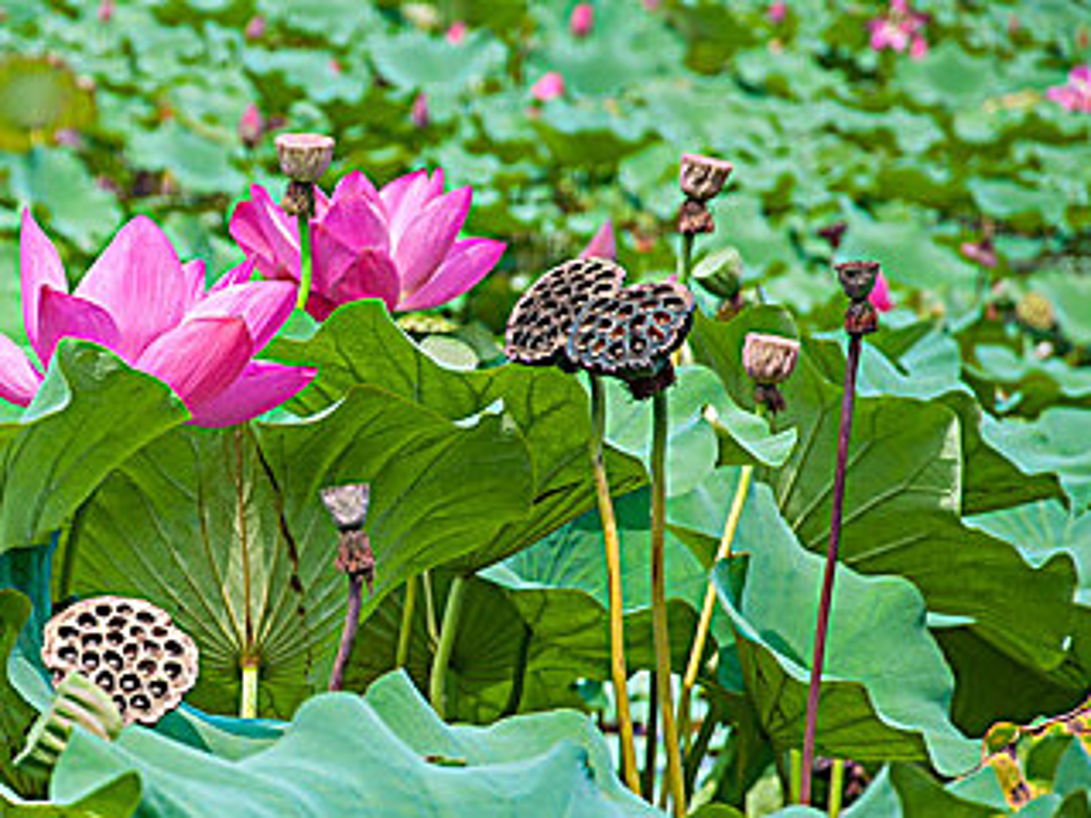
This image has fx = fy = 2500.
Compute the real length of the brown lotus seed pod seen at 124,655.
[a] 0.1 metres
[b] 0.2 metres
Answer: a
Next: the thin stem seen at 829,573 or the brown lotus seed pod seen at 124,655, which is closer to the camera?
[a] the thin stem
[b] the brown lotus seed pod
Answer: b
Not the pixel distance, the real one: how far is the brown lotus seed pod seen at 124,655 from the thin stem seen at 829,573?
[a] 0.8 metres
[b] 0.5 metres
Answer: b
